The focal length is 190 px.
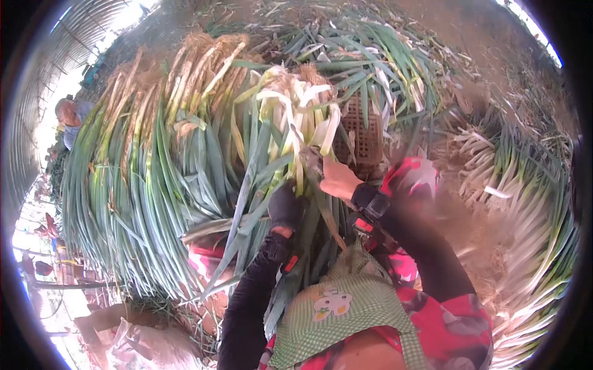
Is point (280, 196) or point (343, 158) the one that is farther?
point (343, 158)

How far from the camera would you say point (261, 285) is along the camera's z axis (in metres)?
0.330

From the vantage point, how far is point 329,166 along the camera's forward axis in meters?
0.425

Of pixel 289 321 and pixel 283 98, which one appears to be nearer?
pixel 289 321

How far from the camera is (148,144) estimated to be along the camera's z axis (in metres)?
0.498

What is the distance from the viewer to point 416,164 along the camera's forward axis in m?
0.373

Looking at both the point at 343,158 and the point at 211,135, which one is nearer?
the point at 211,135

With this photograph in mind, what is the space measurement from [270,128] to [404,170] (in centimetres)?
41.0

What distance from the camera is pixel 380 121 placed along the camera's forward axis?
0.622 metres

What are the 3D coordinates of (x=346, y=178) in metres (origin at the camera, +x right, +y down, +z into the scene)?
(0.107, -0.013, 0.395)

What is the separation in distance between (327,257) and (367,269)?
11.1 cm

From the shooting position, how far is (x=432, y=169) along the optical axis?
0.358 metres

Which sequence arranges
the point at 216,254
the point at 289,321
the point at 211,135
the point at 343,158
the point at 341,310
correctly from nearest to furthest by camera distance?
the point at 341,310
the point at 289,321
the point at 216,254
the point at 211,135
the point at 343,158

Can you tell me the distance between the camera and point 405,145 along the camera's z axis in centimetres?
86.7

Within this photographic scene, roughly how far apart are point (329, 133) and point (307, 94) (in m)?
0.160

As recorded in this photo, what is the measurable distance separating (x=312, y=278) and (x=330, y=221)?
0.154m

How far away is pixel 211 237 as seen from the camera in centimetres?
50.4

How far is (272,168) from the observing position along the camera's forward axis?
0.552 metres

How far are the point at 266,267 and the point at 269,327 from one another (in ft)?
0.543

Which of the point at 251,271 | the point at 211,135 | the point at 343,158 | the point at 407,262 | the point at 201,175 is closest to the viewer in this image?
the point at 251,271

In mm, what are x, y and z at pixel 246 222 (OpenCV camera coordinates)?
(-132, 102, 486)

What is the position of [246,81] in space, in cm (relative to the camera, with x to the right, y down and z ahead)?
(-20.7, -43.2, 69.4)

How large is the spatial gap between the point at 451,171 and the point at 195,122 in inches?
41.76
